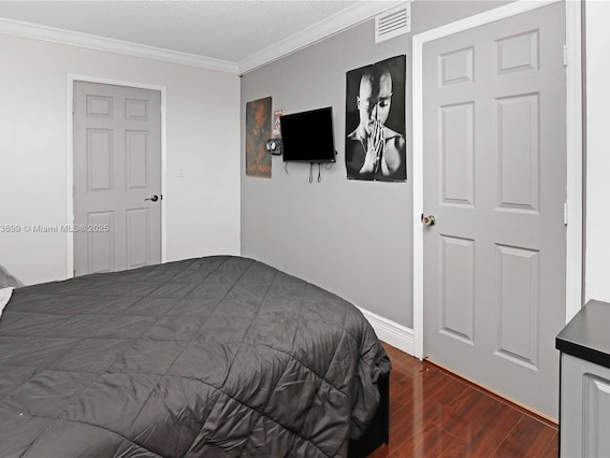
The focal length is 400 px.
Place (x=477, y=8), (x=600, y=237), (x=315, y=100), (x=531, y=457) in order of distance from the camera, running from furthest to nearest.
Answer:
(x=315, y=100) → (x=477, y=8) → (x=531, y=457) → (x=600, y=237)

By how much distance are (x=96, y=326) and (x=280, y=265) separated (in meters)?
2.64

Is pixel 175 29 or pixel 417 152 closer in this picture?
pixel 417 152

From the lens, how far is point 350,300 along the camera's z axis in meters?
3.27

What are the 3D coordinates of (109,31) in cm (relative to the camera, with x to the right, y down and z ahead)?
(-177, -178, 363)

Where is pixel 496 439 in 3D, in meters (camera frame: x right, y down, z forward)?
(0.91, 0.99, 1.86)

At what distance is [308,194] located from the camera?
3662 millimetres

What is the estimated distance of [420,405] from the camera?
83.8 inches

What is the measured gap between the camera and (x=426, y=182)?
2.56 meters

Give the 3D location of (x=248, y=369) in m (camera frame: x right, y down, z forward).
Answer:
(-0.18, 0.45, 1.28)

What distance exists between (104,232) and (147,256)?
489 millimetres

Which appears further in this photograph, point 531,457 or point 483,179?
point 483,179

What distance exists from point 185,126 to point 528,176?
353 centimetres

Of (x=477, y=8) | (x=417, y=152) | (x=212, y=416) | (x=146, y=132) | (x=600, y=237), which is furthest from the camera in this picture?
(x=146, y=132)

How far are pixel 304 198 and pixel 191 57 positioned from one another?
6.78ft

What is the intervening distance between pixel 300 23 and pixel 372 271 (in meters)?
2.14

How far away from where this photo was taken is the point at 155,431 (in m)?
1.04

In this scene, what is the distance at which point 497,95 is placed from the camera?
6.95 feet

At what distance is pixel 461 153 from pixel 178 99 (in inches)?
126

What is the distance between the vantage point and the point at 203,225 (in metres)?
4.60

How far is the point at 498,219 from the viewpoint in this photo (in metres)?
2.17

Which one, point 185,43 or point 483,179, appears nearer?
point 483,179

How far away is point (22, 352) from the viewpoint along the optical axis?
4.34ft
